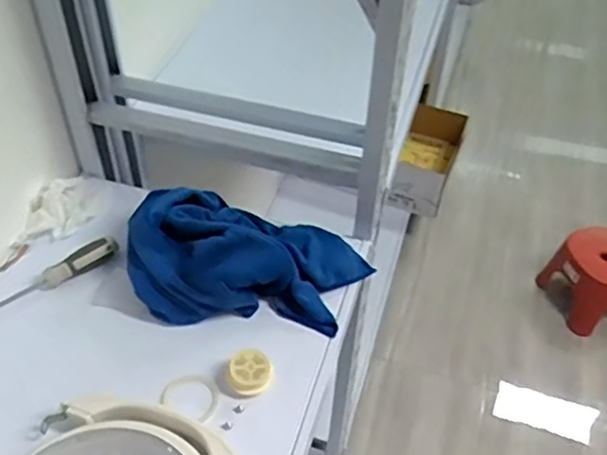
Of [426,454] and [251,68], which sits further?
[426,454]

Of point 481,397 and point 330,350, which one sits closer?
point 330,350

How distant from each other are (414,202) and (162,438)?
1573 millimetres

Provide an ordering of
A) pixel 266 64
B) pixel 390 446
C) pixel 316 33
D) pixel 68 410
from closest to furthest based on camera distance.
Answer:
pixel 68 410 < pixel 316 33 < pixel 266 64 < pixel 390 446

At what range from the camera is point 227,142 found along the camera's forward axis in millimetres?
798

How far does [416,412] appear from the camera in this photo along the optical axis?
1.80 meters

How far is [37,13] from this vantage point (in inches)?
28.56

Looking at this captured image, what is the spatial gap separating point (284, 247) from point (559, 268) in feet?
4.83

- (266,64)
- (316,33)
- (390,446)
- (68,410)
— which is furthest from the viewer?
(390,446)

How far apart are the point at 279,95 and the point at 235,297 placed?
275mm

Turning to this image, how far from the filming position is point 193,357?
2.428 ft

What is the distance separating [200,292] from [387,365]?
47.48 inches

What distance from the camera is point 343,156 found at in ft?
2.55

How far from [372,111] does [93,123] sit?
0.37m

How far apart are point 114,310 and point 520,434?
4.929 ft

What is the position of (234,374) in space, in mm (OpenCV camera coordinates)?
(-69, 147, 647)

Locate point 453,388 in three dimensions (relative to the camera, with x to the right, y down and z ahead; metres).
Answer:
(0.433, 0.466, 1.871)

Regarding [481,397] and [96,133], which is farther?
[481,397]

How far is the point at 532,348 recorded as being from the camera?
6.907ft

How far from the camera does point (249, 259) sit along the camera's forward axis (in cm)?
70.7

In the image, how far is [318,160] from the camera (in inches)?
30.90

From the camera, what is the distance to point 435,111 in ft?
7.29

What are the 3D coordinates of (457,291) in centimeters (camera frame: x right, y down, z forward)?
(50.8, 21.1, 214.0)
